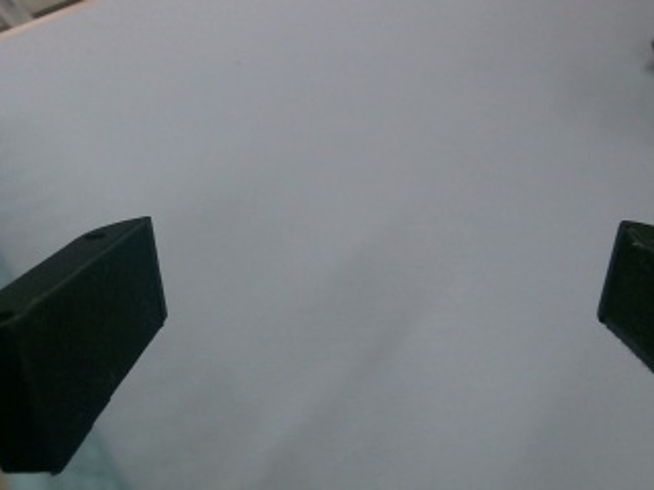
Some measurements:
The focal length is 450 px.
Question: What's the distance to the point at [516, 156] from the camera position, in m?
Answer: Its depth is about 0.264 metres.

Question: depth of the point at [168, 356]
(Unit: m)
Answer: Close to 0.201 metres.

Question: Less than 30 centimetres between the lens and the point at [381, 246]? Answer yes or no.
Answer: Yes

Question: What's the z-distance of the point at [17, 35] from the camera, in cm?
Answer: Close to 32.1 centimetres.

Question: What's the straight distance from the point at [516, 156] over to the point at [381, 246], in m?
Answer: approx 0.108 metres

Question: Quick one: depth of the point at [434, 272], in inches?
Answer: Close to 8.8 inches.

